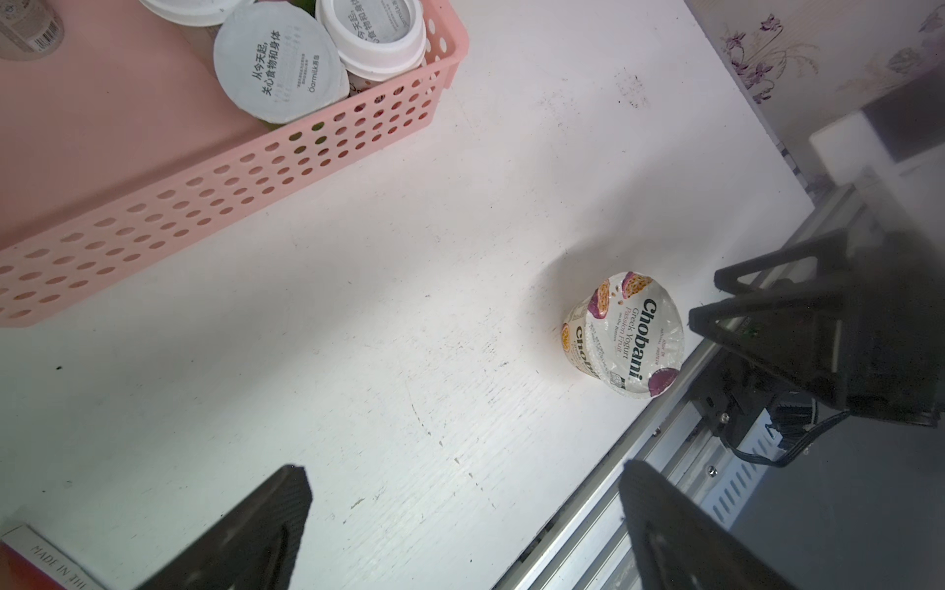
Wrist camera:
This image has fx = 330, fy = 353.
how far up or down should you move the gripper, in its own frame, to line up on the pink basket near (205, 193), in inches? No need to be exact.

Move the gripper 2 in up.

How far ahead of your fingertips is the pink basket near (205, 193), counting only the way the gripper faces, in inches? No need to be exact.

It's 5 in.

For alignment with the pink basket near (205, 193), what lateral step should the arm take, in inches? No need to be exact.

That's 6 in left.

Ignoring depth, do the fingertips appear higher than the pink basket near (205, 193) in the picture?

No.

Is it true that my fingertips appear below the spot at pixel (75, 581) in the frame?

No.

